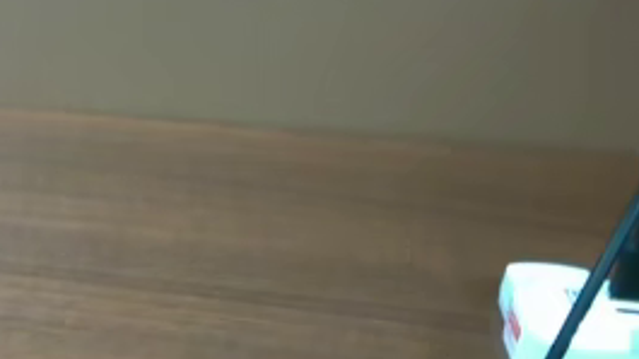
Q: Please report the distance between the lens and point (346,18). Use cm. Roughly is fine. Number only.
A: 60
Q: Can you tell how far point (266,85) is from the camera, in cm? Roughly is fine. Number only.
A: 62
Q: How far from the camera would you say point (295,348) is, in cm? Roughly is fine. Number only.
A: 40
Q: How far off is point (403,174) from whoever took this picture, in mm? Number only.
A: 582
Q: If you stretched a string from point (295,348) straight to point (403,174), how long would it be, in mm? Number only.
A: 217
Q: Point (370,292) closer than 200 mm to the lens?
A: no
